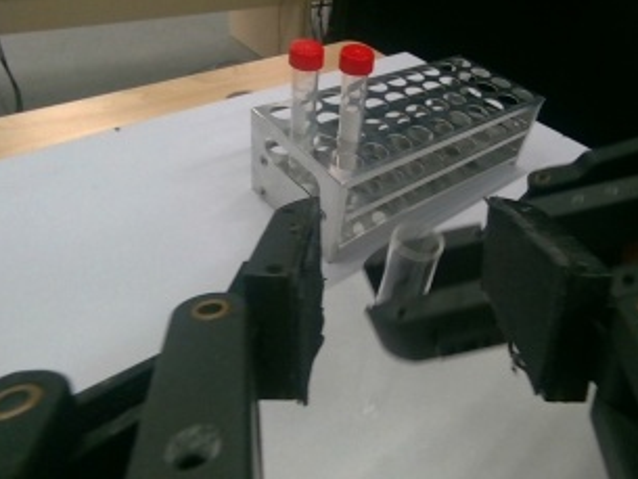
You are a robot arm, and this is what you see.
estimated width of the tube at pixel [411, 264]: 0.6 inches.
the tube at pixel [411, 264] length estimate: 0.9 inches.
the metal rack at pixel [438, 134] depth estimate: 13.2 inches.
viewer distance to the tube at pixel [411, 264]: 5.4 inches.
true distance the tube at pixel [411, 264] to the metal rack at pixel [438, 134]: 8.5 inches.
